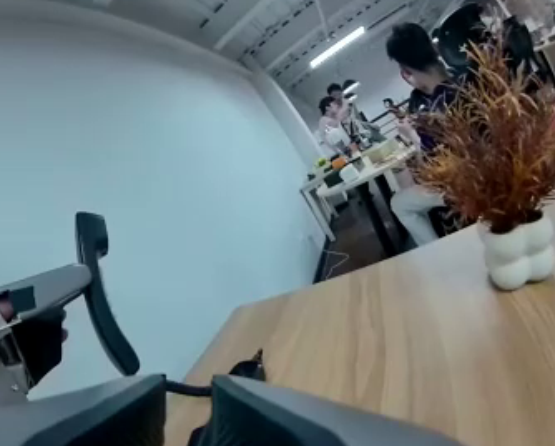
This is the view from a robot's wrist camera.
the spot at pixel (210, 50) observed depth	265.2 cm
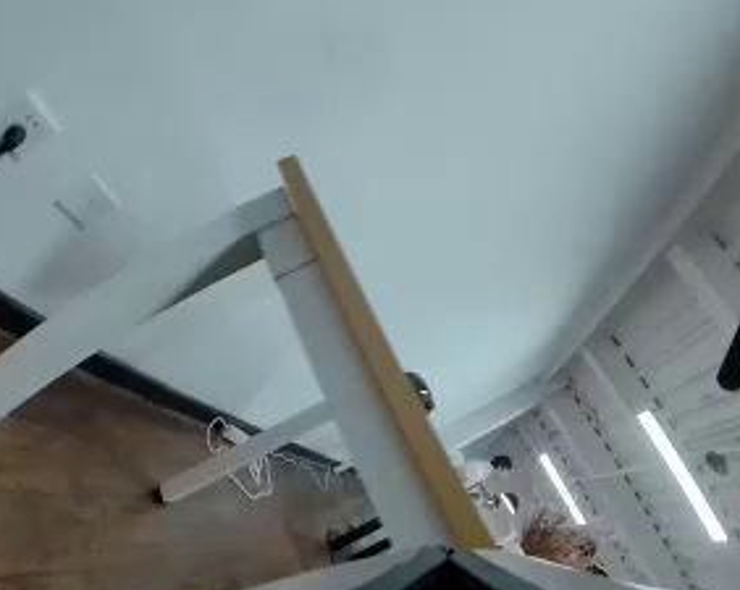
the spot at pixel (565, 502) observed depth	449.7 cm
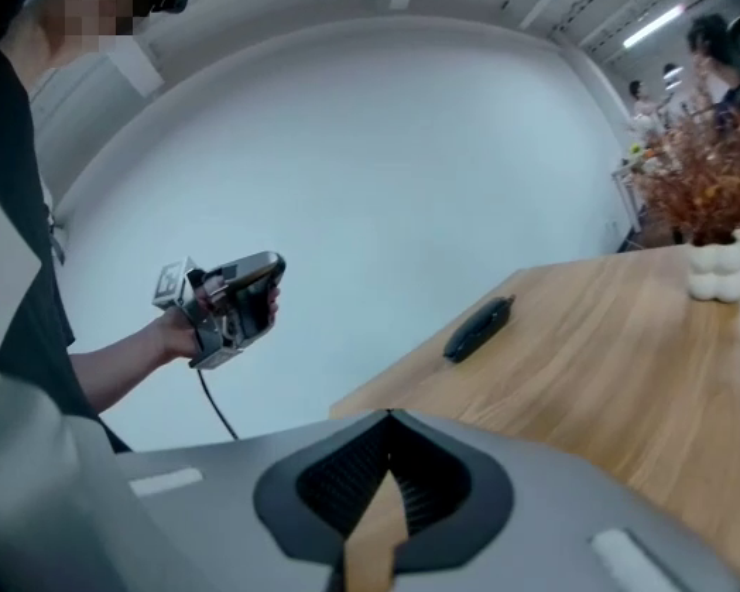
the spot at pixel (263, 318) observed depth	29.4 cm
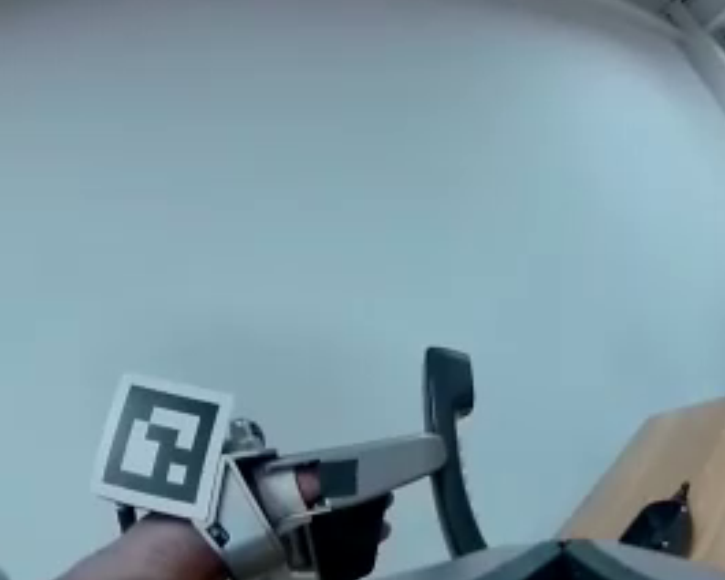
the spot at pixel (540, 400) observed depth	90.7 cm
